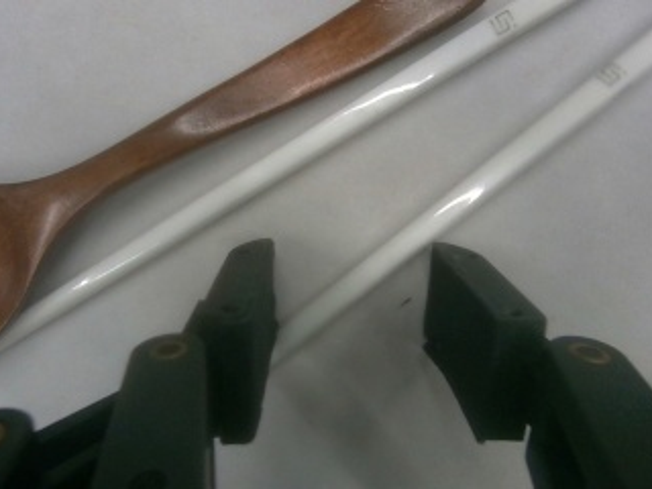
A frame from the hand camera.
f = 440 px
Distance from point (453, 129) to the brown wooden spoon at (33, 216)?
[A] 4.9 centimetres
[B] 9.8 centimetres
[B] 9.8 centimetres
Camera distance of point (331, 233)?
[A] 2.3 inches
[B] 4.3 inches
[B] 4.3 inches
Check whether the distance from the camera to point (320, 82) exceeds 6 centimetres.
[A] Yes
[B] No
[A] Yes
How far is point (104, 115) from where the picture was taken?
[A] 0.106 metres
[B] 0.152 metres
[A] 0.106 metres
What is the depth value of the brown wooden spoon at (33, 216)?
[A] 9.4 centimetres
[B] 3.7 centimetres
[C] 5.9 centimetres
[A] 9.4 centimetres
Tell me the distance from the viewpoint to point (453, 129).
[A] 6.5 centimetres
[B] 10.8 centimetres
[B] 10.8 centimetres
